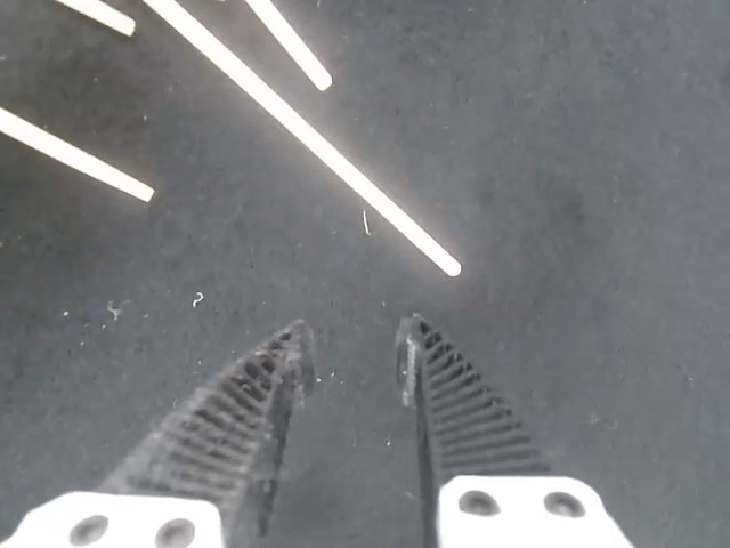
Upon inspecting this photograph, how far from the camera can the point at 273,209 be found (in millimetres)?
182

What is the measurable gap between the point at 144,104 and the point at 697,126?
0.725 ft

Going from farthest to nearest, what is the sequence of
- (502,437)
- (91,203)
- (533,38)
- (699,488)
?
(699,488) > (533,38) > (91,203) > (502,437)

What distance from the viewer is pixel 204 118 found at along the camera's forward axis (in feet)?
0.574

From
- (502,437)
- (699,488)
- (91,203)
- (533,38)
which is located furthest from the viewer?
(699,488)

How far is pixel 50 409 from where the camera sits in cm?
17.1

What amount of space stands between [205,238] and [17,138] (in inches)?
2.52

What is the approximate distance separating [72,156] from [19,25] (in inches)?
1.66

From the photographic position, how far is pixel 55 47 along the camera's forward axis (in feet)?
0.534

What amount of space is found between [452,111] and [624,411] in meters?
0.148

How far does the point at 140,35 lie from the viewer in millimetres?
168

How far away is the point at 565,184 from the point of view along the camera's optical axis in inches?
8.21

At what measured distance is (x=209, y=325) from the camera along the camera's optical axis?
0.593ft

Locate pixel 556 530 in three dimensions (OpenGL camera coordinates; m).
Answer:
(0.028, -0.037, -0.074)

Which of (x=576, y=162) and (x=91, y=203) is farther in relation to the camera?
(x=576, y=162)

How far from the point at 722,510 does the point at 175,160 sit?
0.943ft

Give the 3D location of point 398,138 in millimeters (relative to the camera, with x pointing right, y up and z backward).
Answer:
(14, 48, -191)

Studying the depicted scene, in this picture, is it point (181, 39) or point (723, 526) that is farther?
point (723, 526)

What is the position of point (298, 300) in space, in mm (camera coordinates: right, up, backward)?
(-22, -11, -187)

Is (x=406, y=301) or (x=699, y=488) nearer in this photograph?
(x=406, y=301)

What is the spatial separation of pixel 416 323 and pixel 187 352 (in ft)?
0.301

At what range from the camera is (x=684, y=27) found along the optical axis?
0.216m

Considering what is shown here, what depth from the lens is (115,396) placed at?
175mm
